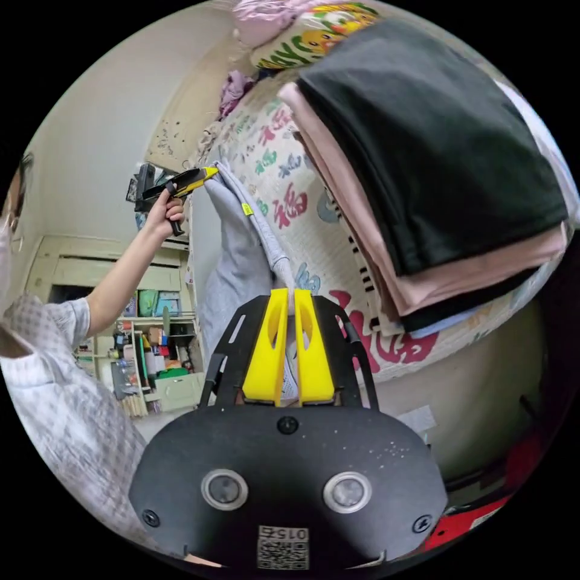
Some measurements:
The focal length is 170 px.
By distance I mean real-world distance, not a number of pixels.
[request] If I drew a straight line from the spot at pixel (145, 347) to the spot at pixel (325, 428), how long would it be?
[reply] about 12.6 ft
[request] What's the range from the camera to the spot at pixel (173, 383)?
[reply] about 7.6 ft
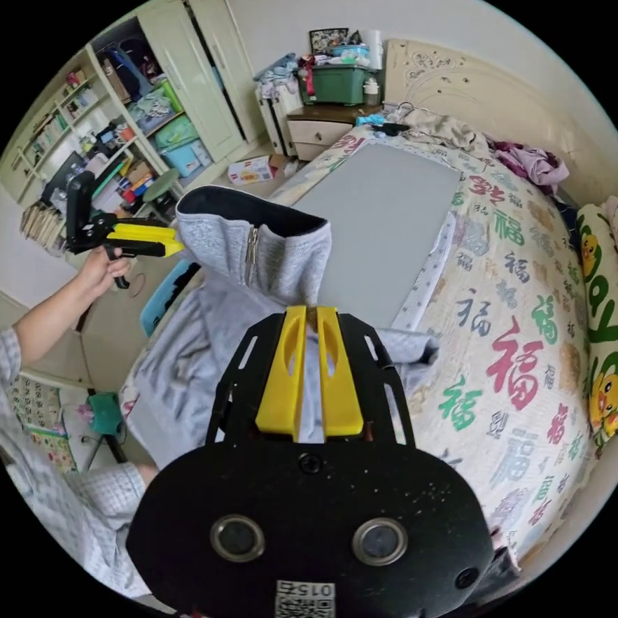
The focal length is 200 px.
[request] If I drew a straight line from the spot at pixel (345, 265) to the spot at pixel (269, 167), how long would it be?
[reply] about 6.1 ft
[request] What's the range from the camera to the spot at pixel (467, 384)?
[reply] about 1.5 ft
